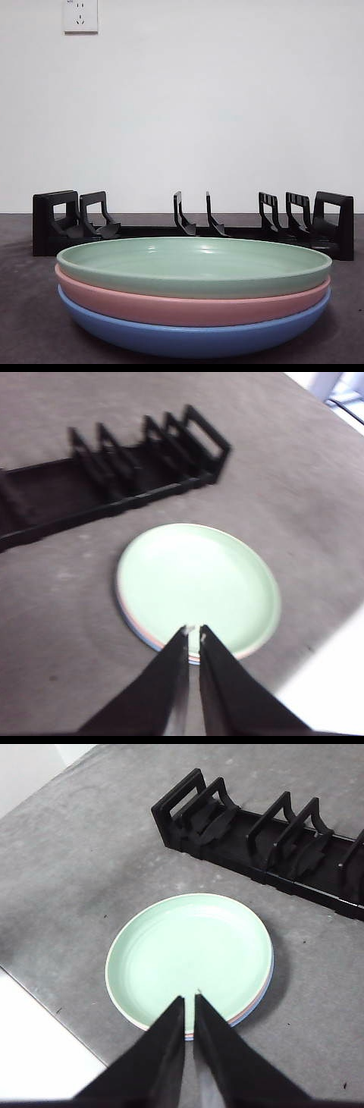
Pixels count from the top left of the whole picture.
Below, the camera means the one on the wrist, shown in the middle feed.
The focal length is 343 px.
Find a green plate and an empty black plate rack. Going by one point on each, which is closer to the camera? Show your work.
Green plate: pixel (198, 590), depth ≈ 46.6 cm
Empty black plate rack: pixel (83, 485), depth ≈ 52.0 cm
Comparison: 46.6 < 52.0
Closer to the camera: green plate
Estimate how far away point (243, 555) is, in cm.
50.5
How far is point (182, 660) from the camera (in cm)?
9.7
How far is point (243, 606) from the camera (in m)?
0.467
